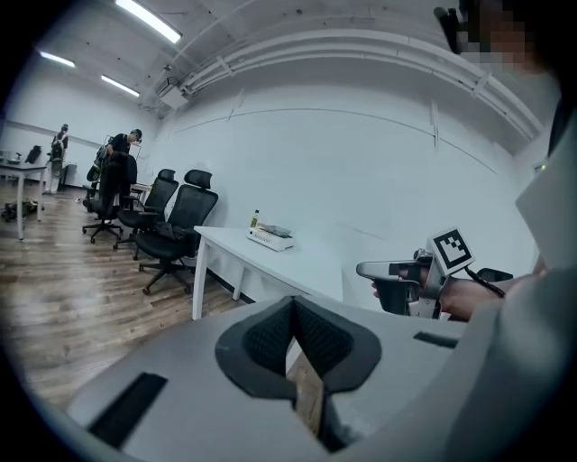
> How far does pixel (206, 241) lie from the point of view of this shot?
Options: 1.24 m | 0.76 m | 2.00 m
0.76 m
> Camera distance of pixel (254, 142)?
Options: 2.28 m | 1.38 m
1.38 m
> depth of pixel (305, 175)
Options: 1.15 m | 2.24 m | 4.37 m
1.15 m
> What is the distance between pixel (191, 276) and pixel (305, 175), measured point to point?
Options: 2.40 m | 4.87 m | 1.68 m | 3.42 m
1.68 m
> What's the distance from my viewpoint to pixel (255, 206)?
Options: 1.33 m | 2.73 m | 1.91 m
1.33 m
